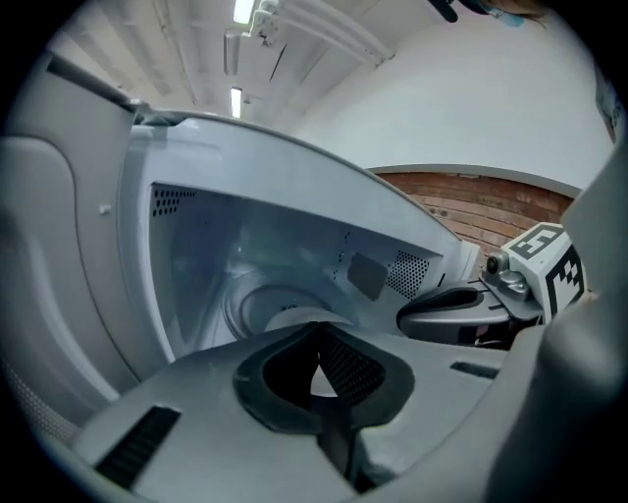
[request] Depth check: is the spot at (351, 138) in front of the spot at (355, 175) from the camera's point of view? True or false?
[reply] false
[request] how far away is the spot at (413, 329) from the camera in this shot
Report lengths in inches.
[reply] 4.5 inches
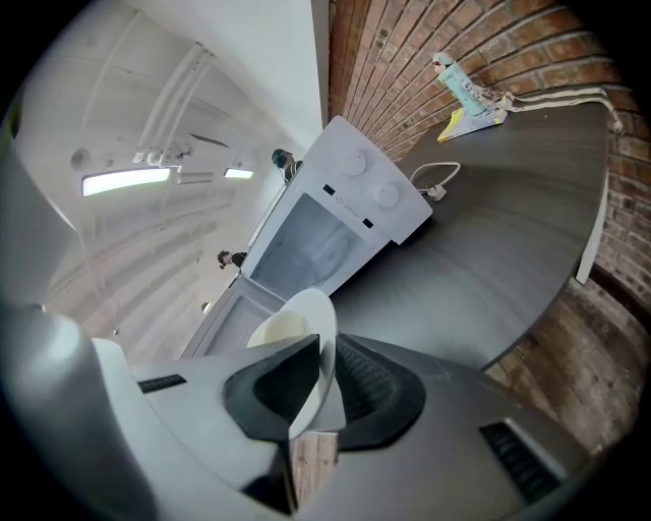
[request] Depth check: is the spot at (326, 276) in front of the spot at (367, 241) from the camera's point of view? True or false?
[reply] false
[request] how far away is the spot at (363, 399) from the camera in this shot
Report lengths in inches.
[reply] 2.8 inches
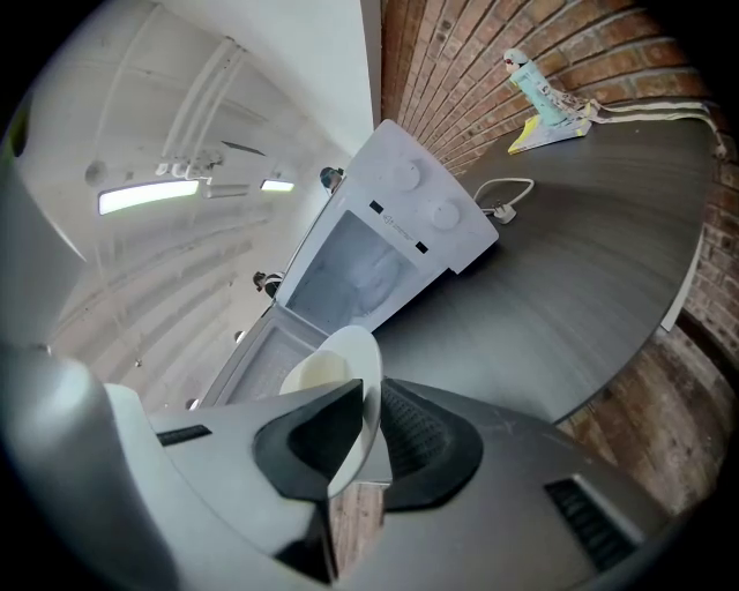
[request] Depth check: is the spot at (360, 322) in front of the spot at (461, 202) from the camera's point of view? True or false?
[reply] false
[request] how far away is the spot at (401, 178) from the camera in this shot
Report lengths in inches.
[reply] 7.8 inches
